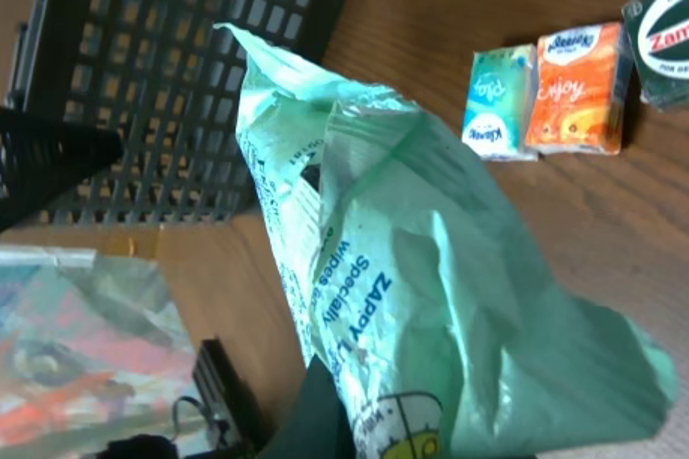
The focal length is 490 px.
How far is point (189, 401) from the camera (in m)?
0.603
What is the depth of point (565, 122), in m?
0.281
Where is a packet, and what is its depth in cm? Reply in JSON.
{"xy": [583, 54], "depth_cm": 28.1}
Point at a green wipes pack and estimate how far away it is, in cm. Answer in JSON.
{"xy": [490, 369], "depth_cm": 6.7}
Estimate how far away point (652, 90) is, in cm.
25.5
